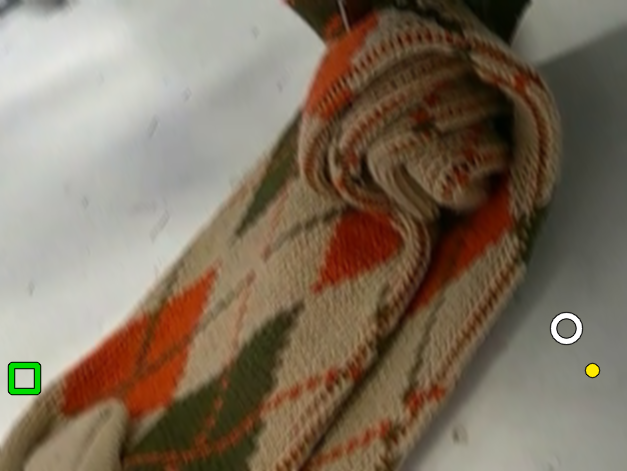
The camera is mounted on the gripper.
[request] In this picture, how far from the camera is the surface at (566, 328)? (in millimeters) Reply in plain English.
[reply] Along the camera's viewing axis, the surface at (566, 328) is 116mm out.
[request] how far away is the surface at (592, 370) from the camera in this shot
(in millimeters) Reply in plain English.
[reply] The camera is separated from the surface at (592, 370) by 110mm.
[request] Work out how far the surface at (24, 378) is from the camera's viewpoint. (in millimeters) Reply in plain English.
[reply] The surface at (24, 378) is at a depth of 226mm.
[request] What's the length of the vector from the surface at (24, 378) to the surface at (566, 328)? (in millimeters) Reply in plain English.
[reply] The distance from the surface at (24, 378) to the surface at (566, 328) is 162mm.
